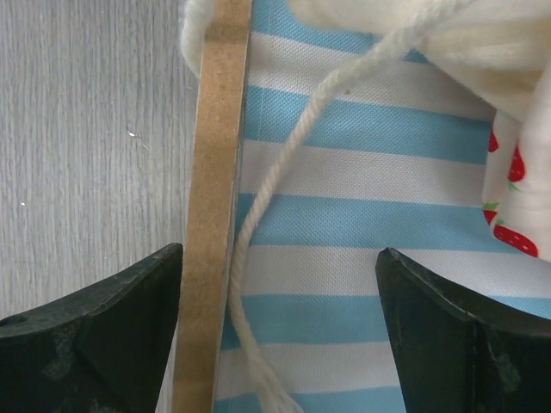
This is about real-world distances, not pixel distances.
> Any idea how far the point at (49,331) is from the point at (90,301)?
23 millimeters
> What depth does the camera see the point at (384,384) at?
153 millimeters
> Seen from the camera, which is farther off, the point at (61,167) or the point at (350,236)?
The point at (61,167)
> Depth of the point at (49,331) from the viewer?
68 millimeters
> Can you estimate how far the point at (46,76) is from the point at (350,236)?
192 millimeters
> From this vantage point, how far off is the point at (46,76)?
213 millimeters
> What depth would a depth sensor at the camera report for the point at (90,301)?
91 millimeters
